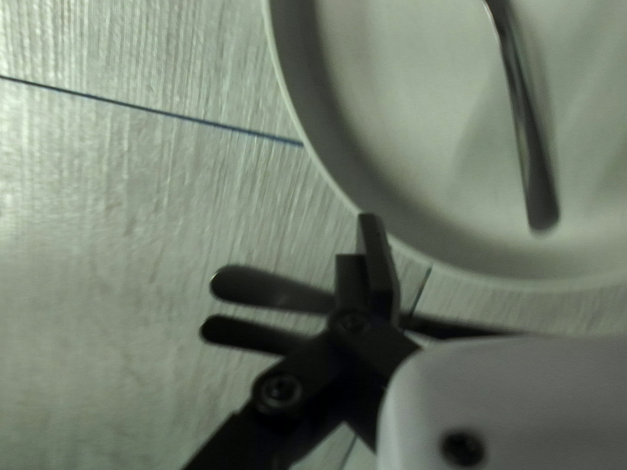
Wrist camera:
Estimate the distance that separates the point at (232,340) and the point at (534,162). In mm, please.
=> 180 millimeters
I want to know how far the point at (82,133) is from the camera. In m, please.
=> 0.211 meters
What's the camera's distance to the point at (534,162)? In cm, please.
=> 20.9 centimeters
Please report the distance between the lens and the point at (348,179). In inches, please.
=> 7.7 inches
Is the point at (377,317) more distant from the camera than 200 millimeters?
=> No
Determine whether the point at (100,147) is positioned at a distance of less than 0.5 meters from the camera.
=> Yes
